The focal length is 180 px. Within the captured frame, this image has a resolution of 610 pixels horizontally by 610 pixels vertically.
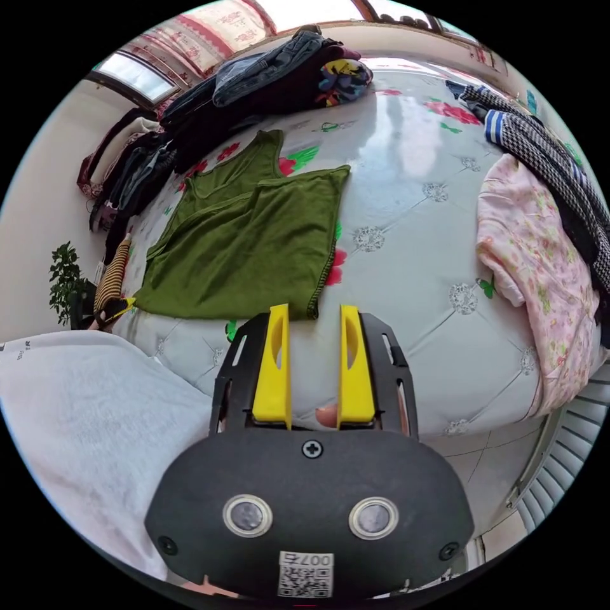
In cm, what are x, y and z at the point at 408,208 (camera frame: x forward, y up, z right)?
(17.1, 12.4, 12.6)

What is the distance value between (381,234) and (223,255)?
0.23 m

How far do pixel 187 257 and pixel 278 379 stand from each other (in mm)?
339

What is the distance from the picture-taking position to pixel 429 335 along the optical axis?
0.15 m

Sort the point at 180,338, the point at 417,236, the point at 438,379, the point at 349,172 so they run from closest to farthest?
the point at 438,379 < the point at 417,236 < the point at 349,172 < the point at 180,338

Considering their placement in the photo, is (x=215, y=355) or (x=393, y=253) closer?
(x=393, y=253)

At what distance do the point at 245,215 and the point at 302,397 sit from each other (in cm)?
26.9

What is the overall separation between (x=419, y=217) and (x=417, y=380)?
0.18m

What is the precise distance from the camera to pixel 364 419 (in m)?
0.06

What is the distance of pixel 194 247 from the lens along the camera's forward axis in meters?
0.29

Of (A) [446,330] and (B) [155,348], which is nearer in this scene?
(A) [446,330]

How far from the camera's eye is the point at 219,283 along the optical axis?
24.8cm

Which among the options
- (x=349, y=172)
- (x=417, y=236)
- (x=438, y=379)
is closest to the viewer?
(x=438, y=379)

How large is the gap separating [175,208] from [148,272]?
0.685 ft

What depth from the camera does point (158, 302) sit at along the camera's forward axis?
12.31 inches

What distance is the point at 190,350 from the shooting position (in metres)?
0.26

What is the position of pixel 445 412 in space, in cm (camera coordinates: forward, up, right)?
(12.8, -10.1, 14.2)

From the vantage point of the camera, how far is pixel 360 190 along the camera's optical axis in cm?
19.7

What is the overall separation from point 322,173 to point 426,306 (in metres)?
0.23

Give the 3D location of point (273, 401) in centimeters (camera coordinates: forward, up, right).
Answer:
(6.4, -3.5, -1.2)

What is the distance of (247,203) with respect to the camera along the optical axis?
0.25 metres

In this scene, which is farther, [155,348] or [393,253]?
[155,348]

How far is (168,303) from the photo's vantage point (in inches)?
11.72
